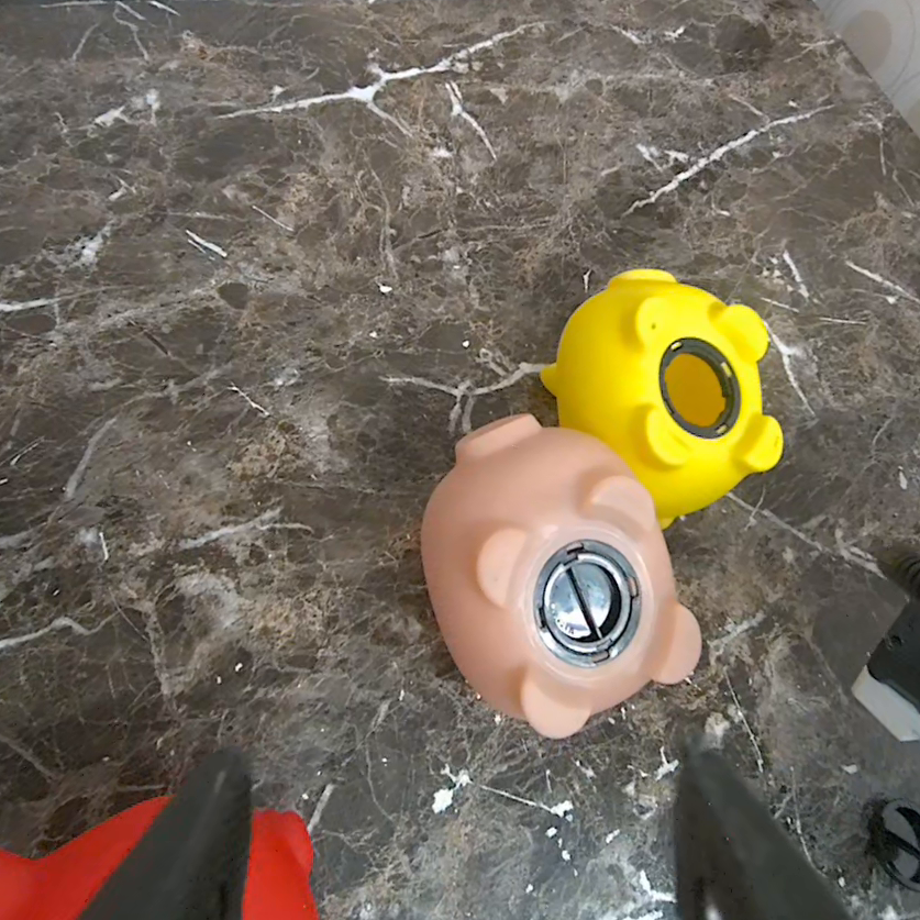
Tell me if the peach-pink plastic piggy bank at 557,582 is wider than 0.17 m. Nope.
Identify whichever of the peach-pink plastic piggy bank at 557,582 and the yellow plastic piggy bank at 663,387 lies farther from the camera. That's the yellow plastic piggy bank.
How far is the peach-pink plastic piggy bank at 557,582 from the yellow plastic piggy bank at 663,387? Roughly 10.6 cm in a straight line.
